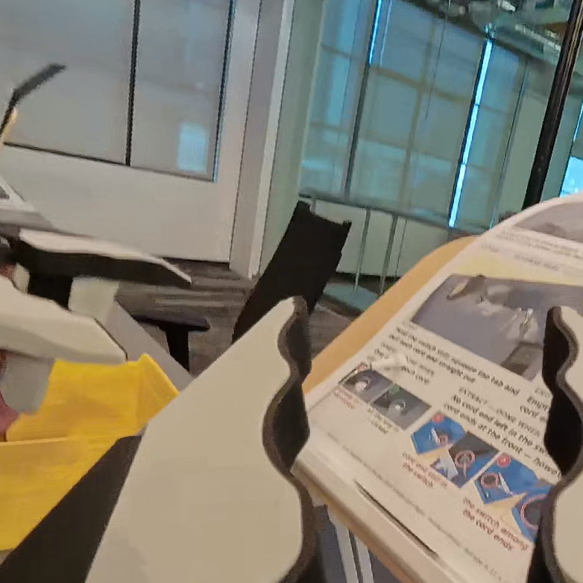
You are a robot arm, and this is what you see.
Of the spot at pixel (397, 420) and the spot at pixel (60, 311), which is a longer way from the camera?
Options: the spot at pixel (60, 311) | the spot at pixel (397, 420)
the spot at pixel (397, 420)
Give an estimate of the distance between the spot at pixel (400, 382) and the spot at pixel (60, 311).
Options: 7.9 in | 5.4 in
7.9 in
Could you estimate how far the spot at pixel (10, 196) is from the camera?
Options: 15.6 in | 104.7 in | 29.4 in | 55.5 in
104.7 in
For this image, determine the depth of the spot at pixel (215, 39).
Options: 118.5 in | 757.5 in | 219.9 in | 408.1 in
219.9 in
